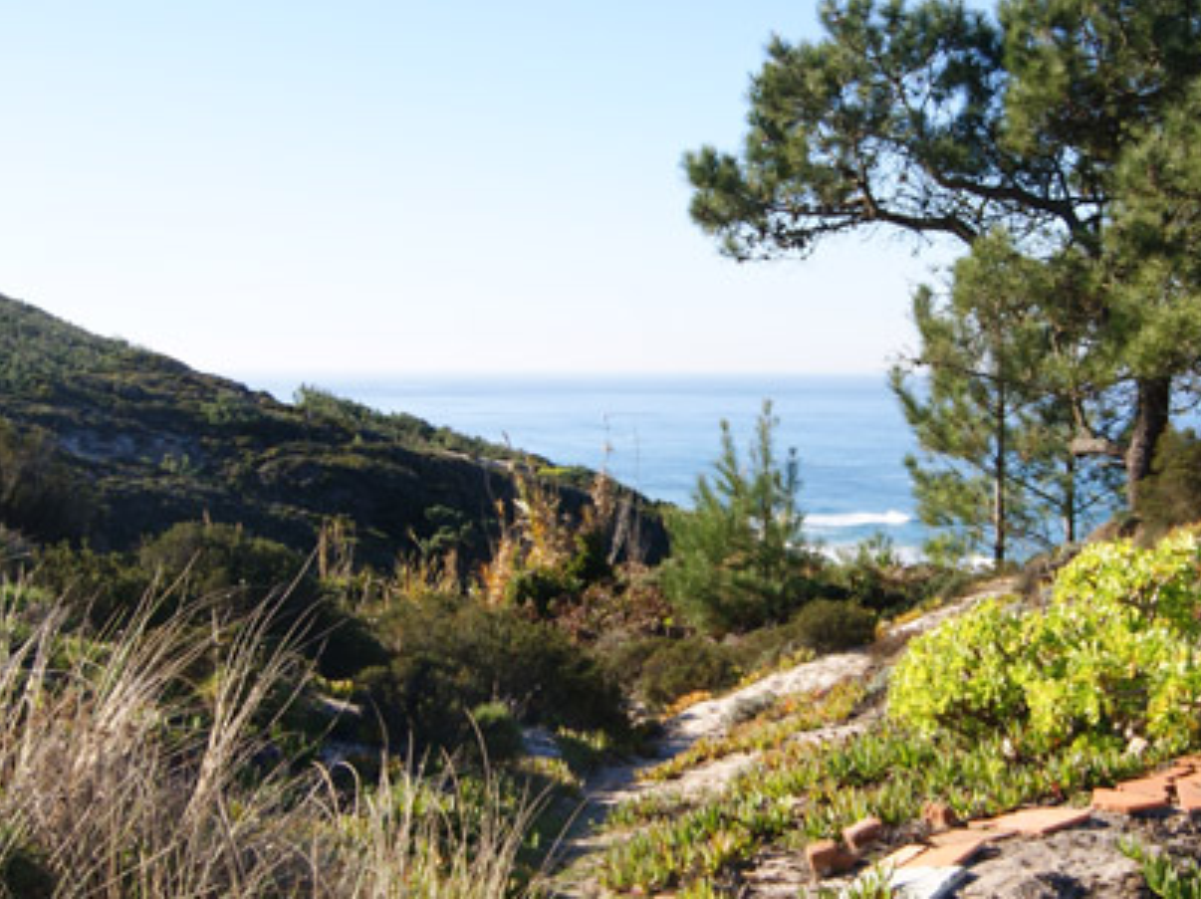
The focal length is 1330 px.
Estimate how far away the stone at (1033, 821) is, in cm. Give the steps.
Edge pixels: (991, 828), (1092, 815)
Actual size ≈ 27.3 cm
Size in the image = √((1092 - 991)² + (828 - 815)²) = 102 px
Depth = focal length · actual size / size in the image = 1330 · 27.3 / 102 = 356.0 cm
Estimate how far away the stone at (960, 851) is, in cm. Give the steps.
Edge pixels: (902, 864), (1005, 839)
Actual size ≈ 27.3 cm
Size in the image = √((1005 - 902)² + (864 - 839)²) = 106 px
Depth = focal length · actual size / size in the image = 1330 · 27.3 / 106 = 342.5 cm
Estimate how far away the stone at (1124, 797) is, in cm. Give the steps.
Edge pixels: (1088, 804), (1171, 793)
Actual size ≈ 23.2 cm
Size in the image = √((1171 - 1088)² + (804 - 793)²) = 84 px
Depth = focal length · actual size / size in the image = 1330 · 23.2 / 84 = 367.3 cm
